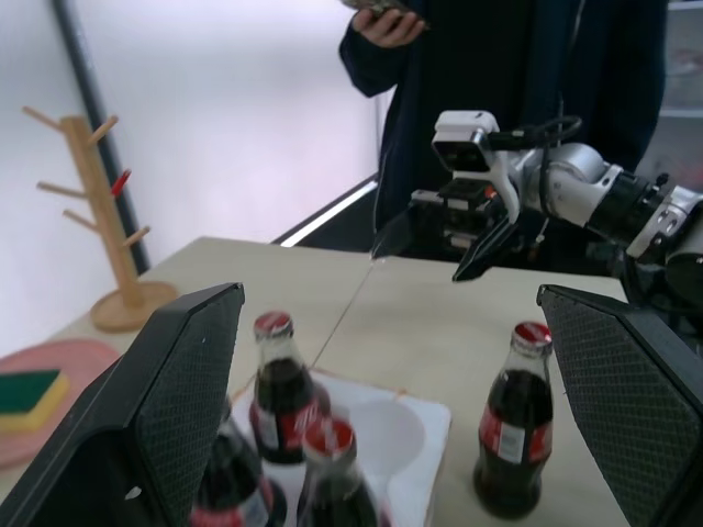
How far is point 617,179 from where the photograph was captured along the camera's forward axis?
1.184ft

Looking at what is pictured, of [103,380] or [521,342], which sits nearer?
[103,380]

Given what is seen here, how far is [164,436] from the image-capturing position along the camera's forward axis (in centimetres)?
6.3

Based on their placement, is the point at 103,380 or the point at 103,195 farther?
the point at 103,195

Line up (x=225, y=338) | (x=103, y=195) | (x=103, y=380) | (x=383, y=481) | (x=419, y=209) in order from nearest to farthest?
1. (x=103, y=380)
2. (x=225, y=338)
3. (x=383, y=481)
4. (x=419, y=209)
5. (x=103, y=195)

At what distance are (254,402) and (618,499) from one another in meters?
0.297

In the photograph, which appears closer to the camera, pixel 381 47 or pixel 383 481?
pixel 383 481

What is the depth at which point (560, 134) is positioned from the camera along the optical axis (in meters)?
0.340

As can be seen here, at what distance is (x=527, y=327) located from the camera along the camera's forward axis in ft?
1.010

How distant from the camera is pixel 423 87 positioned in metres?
0.760

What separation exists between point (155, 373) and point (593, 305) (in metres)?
0.080

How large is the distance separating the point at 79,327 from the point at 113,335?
6.4cm

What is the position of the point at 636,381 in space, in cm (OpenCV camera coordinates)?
(4.6, 1.9, 6.9)

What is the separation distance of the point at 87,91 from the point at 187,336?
3.229 ft

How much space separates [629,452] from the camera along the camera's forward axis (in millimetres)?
70

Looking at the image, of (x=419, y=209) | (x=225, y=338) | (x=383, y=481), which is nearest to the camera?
(x=225, y=338)

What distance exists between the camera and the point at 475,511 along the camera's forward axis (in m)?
0.366

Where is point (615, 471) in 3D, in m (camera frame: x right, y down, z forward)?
(0.046, 0.036, 0.074)

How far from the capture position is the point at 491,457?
0.337 metres

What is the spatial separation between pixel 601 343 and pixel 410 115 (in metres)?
0.758

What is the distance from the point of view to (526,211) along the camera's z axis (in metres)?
0.392

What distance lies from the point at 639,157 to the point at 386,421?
26.14 inches

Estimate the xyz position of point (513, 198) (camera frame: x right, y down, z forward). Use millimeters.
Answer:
(136, -55, 359)
